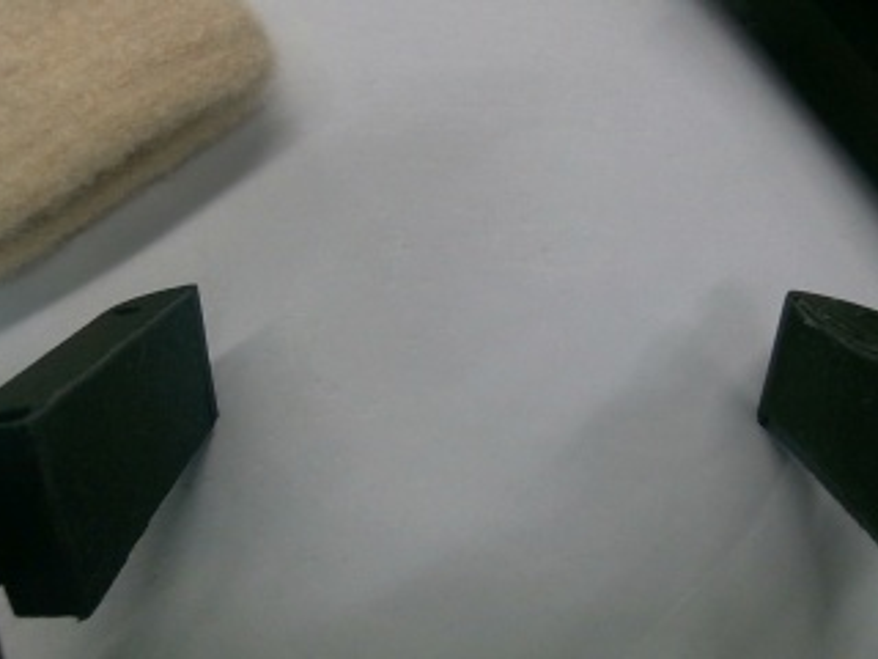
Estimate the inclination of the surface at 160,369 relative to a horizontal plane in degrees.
80

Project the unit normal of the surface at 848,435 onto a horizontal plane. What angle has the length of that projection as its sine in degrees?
87

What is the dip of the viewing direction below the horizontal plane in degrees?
66

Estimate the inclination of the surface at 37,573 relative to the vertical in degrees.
52

